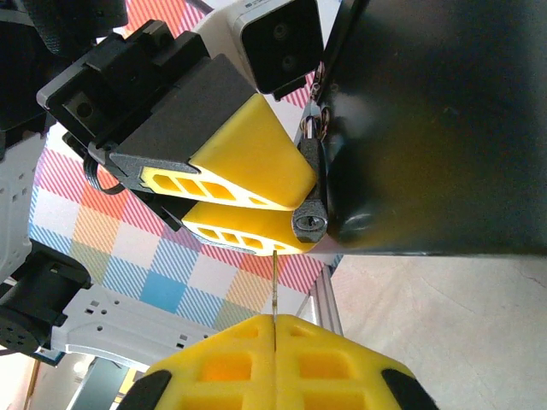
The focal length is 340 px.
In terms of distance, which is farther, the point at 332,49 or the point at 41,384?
the point at 41,384

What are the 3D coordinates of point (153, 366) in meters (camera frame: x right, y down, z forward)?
(-0.023, 0.031, 0.065)

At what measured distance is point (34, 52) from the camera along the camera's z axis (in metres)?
0.20

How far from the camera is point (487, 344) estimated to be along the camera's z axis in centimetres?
25.3

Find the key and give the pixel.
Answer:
[274,286]

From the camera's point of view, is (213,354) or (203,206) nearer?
(213,354)

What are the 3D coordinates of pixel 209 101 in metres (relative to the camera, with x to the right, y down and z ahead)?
(-0.020, -0.035, 0.113)

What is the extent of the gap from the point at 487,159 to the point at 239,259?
663 millimetres

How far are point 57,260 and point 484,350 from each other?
43.4 centimetres

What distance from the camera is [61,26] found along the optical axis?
6.51 inches

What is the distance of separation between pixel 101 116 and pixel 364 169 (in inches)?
4.14

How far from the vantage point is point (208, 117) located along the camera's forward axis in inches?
4.30

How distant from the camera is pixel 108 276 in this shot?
0.73m

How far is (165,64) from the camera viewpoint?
0.14 meters

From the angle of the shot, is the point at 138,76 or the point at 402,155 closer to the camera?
the point at 402,155

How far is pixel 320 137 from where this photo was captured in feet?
0.46

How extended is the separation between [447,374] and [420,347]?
4.4 centimetres

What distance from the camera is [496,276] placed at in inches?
10.70
